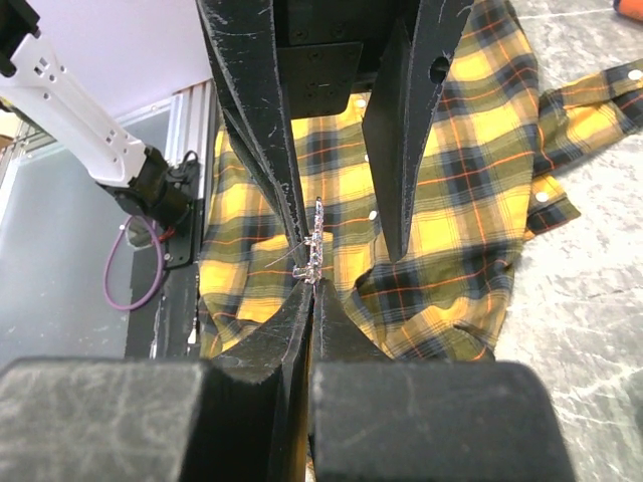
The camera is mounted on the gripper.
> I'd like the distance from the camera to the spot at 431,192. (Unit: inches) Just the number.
19
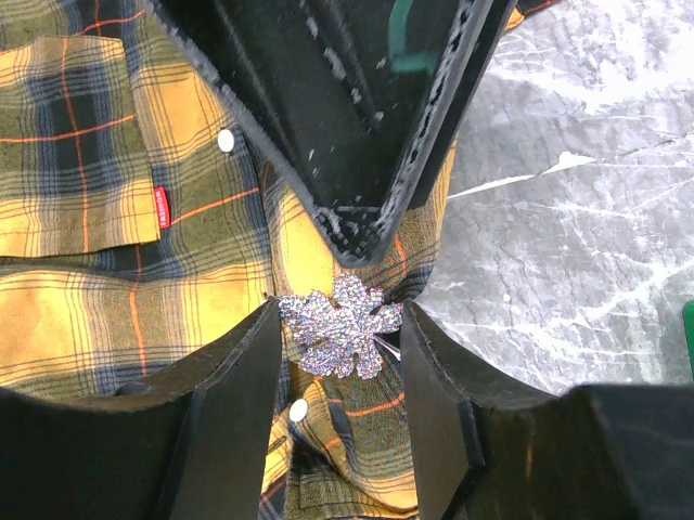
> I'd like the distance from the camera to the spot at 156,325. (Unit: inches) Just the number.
9
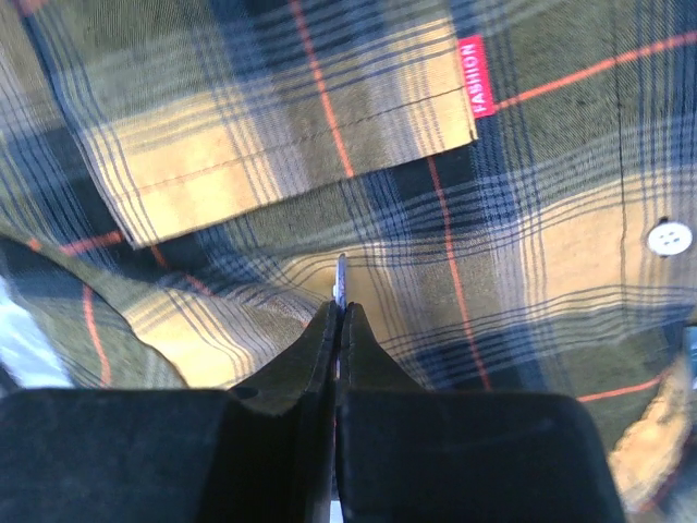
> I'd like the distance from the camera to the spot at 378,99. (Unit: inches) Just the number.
5
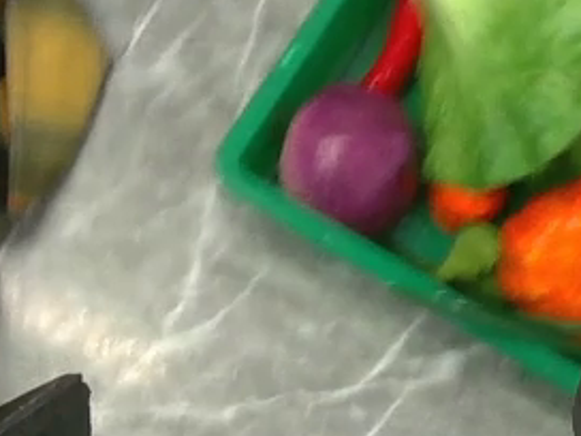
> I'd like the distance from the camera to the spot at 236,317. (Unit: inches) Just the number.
17
